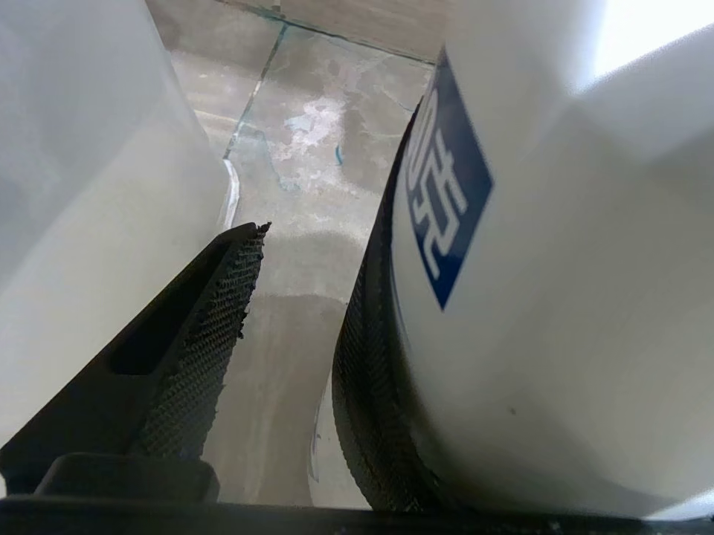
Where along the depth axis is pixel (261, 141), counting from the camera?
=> 34.3 centimetres
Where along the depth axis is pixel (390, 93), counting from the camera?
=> 38.4 centimetres
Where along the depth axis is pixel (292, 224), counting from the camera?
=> 30.7 centimetres
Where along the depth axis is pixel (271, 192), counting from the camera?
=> 32.0 centimetres
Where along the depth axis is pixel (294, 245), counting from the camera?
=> 29.9 centimetres
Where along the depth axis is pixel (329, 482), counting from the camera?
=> 22.4 centimetres
